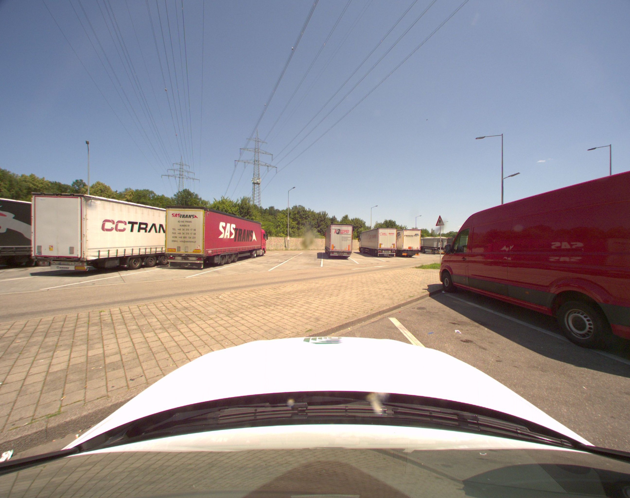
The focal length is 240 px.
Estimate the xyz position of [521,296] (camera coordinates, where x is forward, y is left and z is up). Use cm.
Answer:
(473, -405, -97)

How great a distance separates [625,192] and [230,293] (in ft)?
26.3

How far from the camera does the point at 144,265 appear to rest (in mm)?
15630

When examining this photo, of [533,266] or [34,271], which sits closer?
[533,266]

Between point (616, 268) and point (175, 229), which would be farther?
point (175, 229)

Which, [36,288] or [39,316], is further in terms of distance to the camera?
[36,288]

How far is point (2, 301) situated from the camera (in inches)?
269

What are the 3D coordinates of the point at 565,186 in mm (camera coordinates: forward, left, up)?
(3978, -4151, 1017)

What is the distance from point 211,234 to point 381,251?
22837 millimetres

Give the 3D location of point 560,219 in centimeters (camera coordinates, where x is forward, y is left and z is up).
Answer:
(398, -406, 47)

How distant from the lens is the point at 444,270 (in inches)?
335

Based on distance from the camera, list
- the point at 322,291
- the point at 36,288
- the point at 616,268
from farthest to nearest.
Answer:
the point at 36,288 > the point at 322,291 > the point at 616,268

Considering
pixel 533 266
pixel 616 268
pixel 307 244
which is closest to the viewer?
pixel 616 268

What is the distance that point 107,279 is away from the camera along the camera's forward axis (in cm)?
1144

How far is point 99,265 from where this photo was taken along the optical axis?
14384 mm

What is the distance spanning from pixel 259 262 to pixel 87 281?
12234mm

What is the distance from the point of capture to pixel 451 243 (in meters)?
7.83

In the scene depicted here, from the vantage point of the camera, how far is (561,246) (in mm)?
3938

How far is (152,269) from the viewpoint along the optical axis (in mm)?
15024

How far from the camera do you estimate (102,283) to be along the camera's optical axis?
10380mm

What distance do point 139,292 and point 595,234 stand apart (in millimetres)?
11403

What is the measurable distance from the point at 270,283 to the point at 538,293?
8.15 meters

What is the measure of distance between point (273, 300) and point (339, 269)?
33.8 feet
